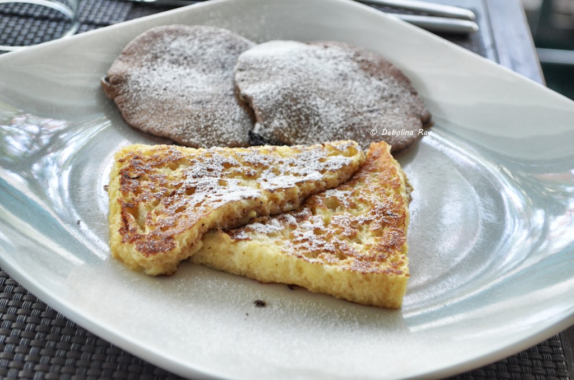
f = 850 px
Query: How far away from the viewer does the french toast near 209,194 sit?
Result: around 352 millimeters
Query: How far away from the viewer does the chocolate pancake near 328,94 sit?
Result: around 428 millimeters
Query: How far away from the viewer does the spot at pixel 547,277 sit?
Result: around 349 millimeters
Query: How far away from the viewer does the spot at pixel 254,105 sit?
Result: around 413 millimeters
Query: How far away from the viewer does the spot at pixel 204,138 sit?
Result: around 405 millimeters
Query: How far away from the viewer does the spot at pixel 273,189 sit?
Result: around 357 millimeters
